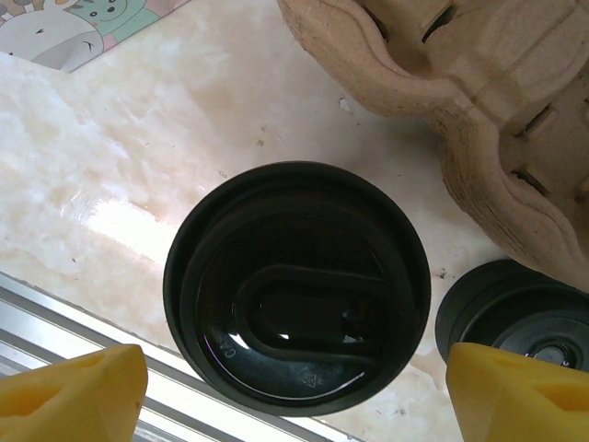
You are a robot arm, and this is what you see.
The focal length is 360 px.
Suppose the takeout coffee at (296, 286) is pushed on its right side, camera view. Does it slide toward the loose black lid at (510, 319)?
A: yes B: no
B: no

From the viewpoint of someone standing in front of the camera but facing away from the lens, on which side, right or left, does the takeout coffee at (296, 286) sit relative to the pulp carrier at (478, 110)?
A: right B: left
B: left

If you crop this photo a little at a time from the bottom edge, which of the takeout coffee at (296, 286) or the pulp carrier at (478, 110) gets cut off first?
A: the pulp carrier B: the takeout coffee
B: the takeout coffee

